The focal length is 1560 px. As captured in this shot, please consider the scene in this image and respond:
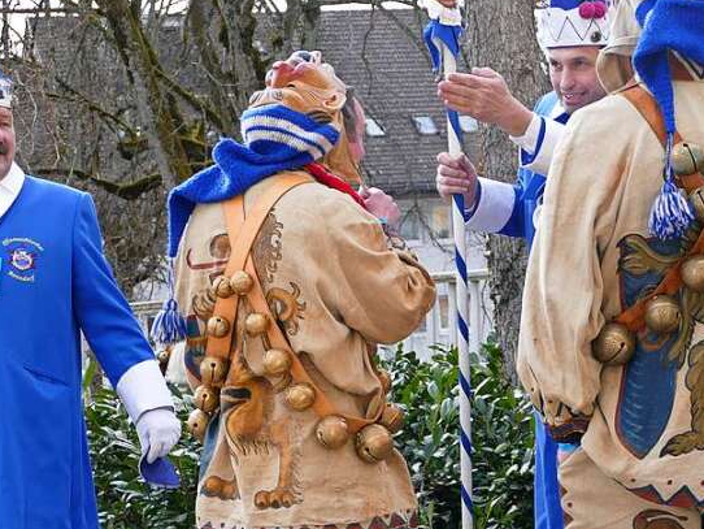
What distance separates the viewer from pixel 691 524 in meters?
3.17

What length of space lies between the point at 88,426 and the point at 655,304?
163 inches

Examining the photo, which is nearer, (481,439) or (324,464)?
(324,464)

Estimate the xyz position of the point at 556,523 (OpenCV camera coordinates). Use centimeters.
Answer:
(59, 74, 444)

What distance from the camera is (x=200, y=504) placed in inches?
155

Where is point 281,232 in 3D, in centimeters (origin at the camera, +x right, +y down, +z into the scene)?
(-17, -8, 377)

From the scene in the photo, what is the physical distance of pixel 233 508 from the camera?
3.85m

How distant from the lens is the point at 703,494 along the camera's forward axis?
3064 millimetres

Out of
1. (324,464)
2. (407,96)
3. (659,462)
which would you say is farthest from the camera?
(407,96)

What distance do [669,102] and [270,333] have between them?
1150 mm

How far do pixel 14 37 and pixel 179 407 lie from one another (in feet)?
18.9

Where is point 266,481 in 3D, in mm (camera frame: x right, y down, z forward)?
(-205, 524, 3775)

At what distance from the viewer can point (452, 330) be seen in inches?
360

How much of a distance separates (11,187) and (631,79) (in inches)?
84.2

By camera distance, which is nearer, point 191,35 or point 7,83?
point 7,83

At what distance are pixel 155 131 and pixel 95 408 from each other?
16.2 ft

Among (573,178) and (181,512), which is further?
(181,512)

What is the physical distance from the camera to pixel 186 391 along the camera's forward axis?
680cm

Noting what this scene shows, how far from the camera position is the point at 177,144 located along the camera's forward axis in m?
11.8

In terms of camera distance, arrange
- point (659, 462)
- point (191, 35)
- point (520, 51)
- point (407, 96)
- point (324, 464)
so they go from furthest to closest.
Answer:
point (407, 96), point (191, 35), point (520, 51), point (324, 464), point (659, 462)

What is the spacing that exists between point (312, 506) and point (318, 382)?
0.30m

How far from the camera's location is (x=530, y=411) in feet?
20.7

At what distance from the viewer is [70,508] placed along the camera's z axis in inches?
183
